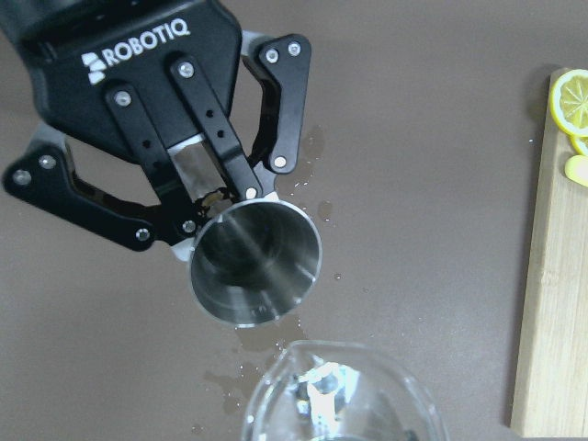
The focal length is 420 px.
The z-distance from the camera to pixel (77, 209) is 17 cm.
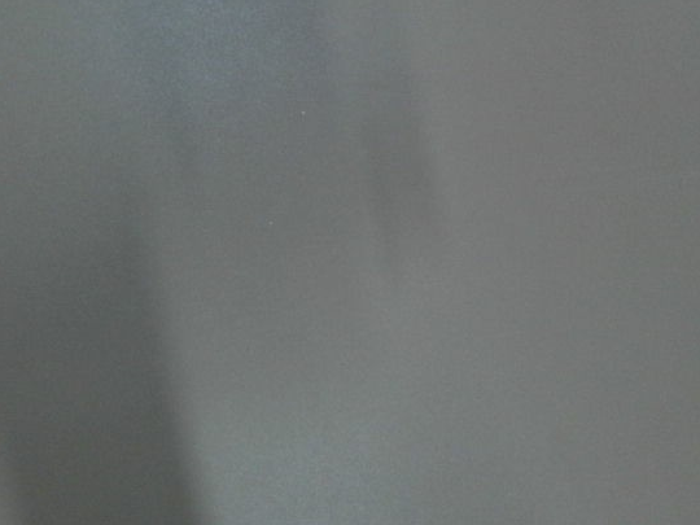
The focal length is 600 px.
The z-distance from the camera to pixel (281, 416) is 33 cm.
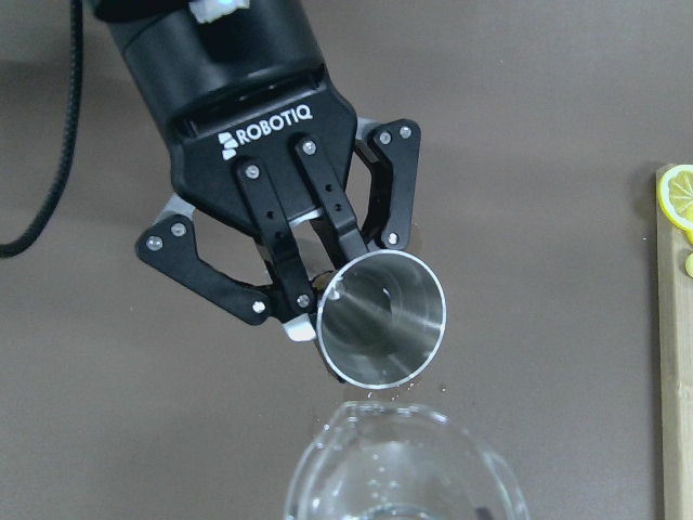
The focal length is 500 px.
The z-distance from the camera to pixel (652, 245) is 42 cm.
